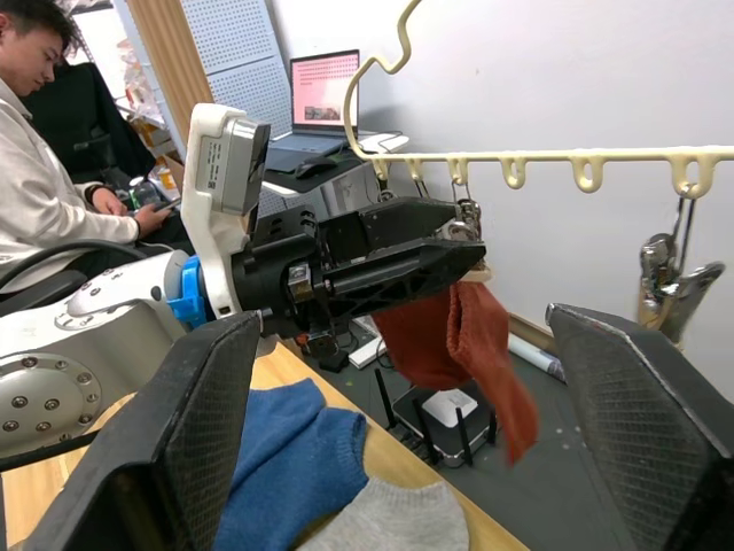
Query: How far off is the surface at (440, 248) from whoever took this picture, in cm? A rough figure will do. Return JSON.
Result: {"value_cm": 19}
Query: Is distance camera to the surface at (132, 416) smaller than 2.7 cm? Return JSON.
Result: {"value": false}
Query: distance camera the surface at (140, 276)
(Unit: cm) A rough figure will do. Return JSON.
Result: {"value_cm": 22}
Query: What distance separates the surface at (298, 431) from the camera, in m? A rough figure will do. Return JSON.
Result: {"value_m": 0.44}
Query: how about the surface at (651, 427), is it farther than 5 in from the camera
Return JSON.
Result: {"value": false}
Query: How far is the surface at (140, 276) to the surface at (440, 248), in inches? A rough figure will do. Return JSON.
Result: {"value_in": 6}
